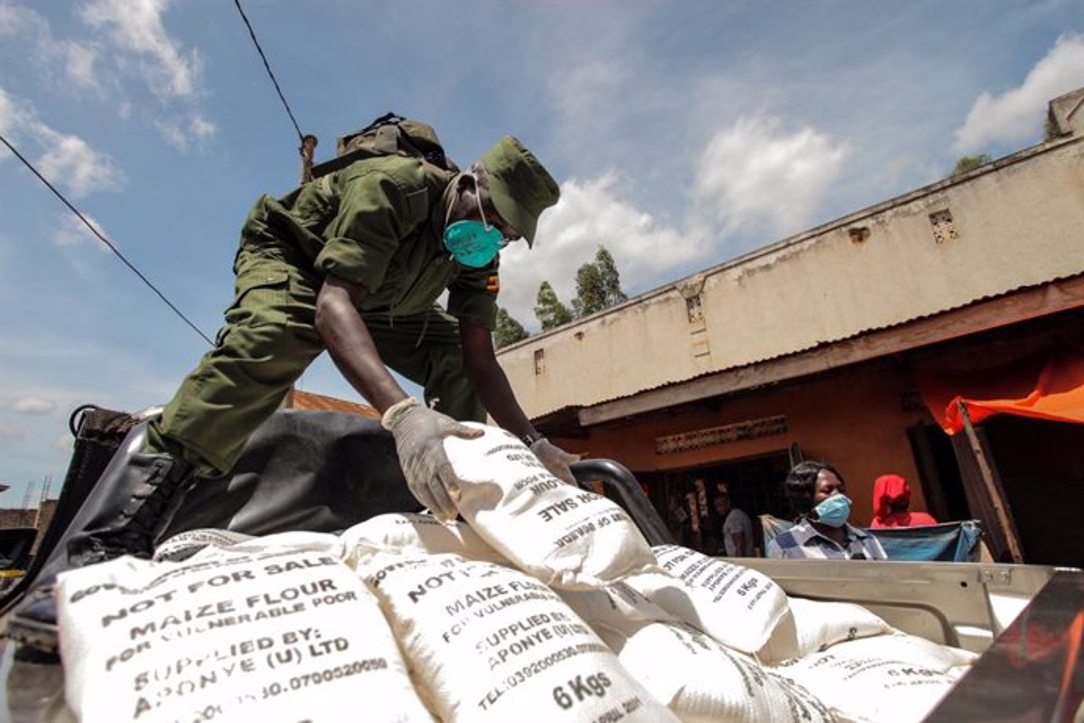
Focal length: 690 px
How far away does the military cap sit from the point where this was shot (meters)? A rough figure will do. 1.6
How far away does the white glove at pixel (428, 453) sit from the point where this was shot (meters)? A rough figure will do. 1.1
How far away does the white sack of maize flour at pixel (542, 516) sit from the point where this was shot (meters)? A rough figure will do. 1.0
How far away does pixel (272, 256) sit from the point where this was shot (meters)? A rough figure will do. 1.6
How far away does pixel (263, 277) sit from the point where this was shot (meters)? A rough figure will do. 1.5
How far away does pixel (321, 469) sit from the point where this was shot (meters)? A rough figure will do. 1.8
